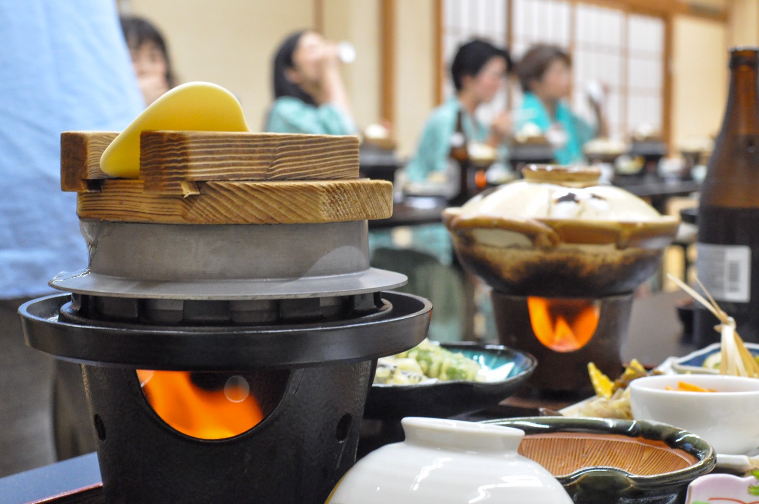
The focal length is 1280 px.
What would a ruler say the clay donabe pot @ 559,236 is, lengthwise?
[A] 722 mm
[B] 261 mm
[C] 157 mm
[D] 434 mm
C
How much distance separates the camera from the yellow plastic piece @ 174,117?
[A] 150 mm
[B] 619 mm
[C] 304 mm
B
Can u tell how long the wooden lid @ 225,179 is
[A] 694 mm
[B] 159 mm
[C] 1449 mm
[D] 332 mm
B
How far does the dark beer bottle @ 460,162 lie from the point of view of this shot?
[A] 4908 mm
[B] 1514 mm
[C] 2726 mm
C
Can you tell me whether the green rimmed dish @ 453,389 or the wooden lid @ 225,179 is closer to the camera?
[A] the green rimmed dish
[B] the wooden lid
B
